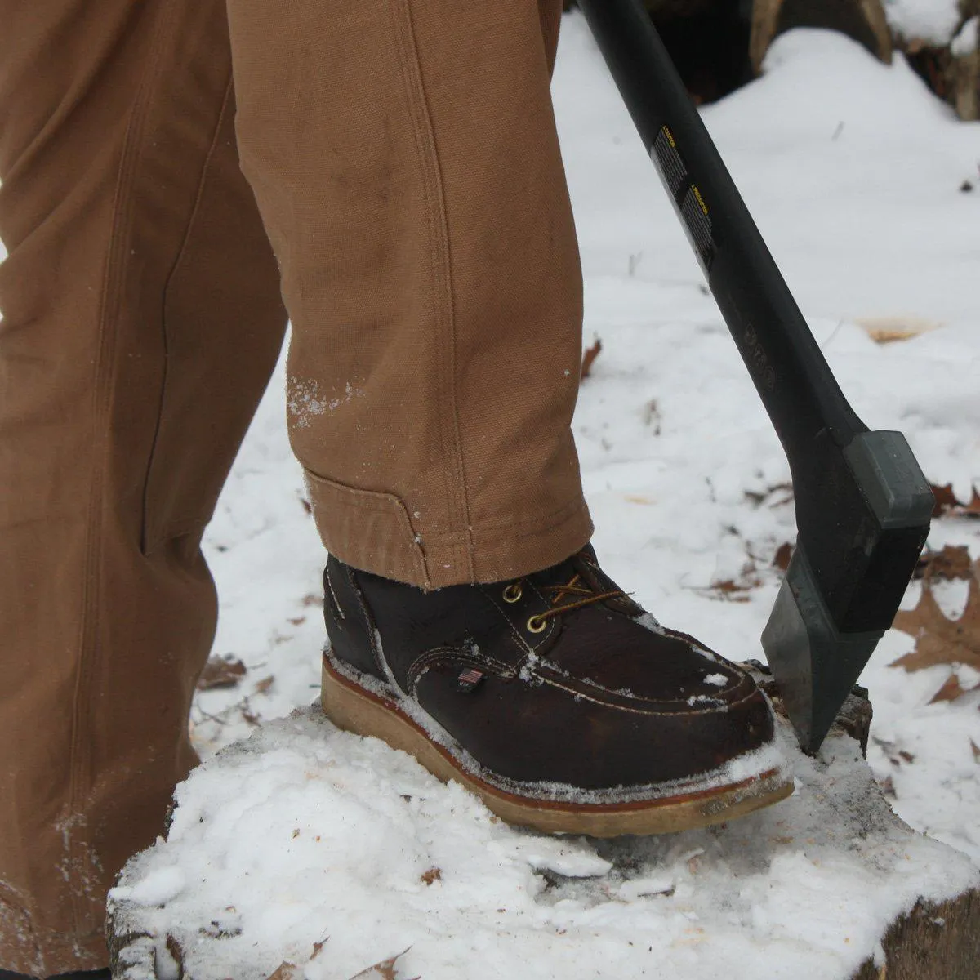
(1) Say the depth of the tan wedge outsole near x=545, y=812. Tell me briefly.
Solution: Roughly 1018 millimetres.
(2) What distance separates the pant cuff near x=443, y=559 from the camera? Answer in a sentence.
Solution: That's 1009 millimetres.
(3) how far apart the pant cuff near x=443, y=559 and the axe head near x=844, y=576
Answer in a sentence.
Solution: They're about 241 millimetres apart.
